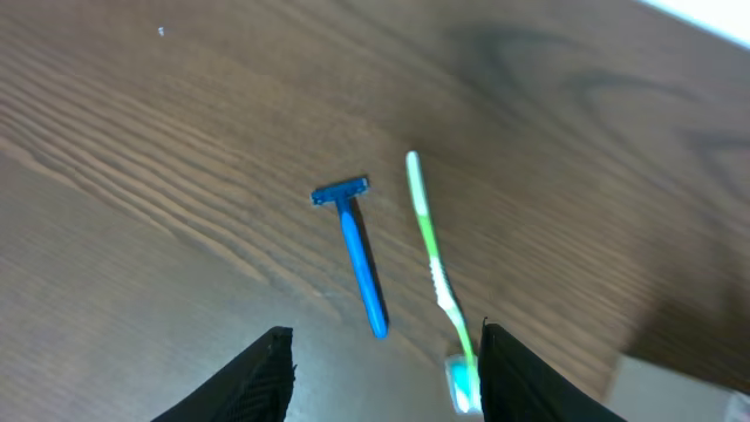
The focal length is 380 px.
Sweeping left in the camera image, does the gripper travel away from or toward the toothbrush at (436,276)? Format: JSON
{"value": "away from"}

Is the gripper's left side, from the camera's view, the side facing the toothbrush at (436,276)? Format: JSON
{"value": "no"}

